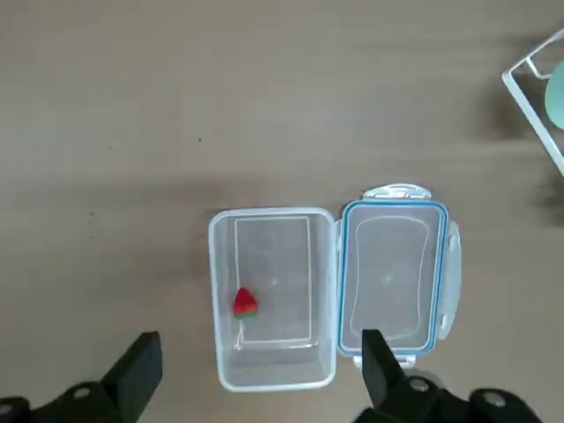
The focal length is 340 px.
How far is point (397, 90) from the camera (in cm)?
38.8
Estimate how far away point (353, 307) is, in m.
0.43
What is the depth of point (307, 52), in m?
0.38
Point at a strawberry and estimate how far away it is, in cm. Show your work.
Position in the image: (246, 303)
Edge pixels: (245, 288), (245, 316)
Span in pixels = 316 - 288 = 28 px
True span ~ 3.4 cm
Depth = focal length * true span / span in pixels = 340 * 3.4 / 28 = 41.3 cm
